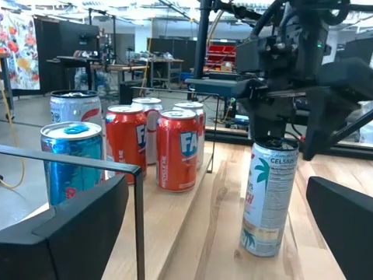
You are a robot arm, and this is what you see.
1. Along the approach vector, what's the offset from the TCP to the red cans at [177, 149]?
Approximately 9.8 inches.
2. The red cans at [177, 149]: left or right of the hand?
Left.
